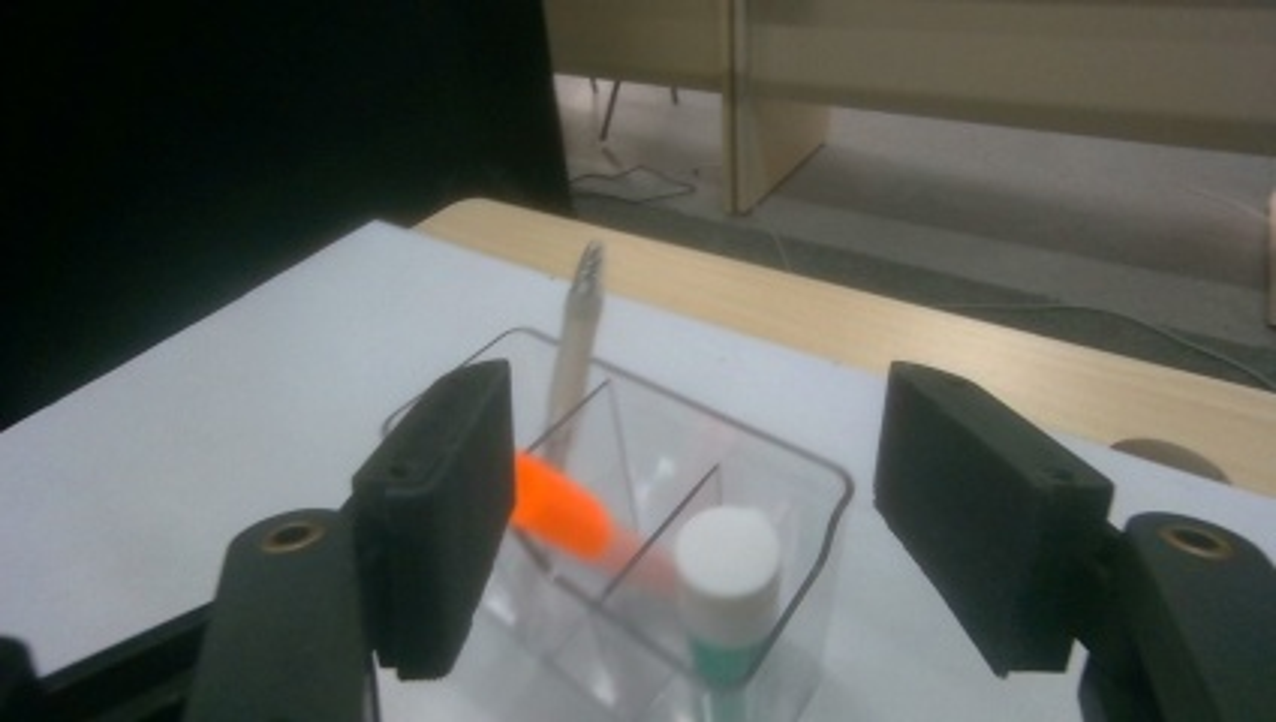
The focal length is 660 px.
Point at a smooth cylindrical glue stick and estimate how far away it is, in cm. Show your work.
Location: (729, 539)
Edge pixels: (678, 597), (774, 597)
Size in pixels = 774 - 678 = 96 px
Real size ~ 2.3 cm
Distance from the camera = focal length * real size / size in pixels = 660 * 2.3 / 96 = 15.8 cm
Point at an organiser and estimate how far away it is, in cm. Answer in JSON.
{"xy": [666, 458], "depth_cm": 21.6}
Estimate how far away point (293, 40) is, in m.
1.039
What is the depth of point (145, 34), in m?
0.888
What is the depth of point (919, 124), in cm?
222.1
